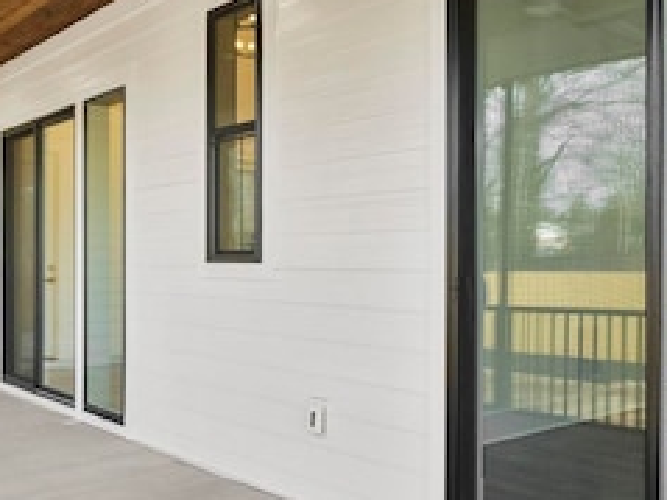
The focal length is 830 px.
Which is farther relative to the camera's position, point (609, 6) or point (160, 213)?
point (160, 213)

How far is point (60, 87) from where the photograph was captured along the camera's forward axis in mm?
6232

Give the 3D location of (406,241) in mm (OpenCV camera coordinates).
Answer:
(300, -38, 3380)

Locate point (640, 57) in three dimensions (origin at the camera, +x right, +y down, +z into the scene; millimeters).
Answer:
(1016, -639, 2691)

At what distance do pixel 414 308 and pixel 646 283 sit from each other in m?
1.00

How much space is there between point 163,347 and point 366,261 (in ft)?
6.47

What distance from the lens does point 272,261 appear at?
13.5 ft

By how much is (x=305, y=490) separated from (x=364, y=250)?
1203 millimetres

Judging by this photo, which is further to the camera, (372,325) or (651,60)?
(372,325)

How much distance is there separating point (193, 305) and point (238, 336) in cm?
50

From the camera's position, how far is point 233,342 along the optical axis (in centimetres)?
444

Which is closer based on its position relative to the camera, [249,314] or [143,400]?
[249,314]

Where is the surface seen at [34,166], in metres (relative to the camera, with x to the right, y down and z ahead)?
(-2.42, -0.69, 6.74)

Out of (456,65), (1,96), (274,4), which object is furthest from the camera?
(1,96)

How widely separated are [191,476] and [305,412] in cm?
94

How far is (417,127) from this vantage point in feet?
10.9

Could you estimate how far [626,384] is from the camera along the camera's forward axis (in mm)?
2856

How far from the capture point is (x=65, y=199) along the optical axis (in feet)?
20.6

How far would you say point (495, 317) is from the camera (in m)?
3.19

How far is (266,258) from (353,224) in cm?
68

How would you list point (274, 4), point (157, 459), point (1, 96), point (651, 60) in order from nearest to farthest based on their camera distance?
1. point (651, 60)
2. point (274, 4)
3. point (157, 459)
4. point (1, 96)

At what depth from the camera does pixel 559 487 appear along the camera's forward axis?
3303 mm

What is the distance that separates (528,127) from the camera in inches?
122
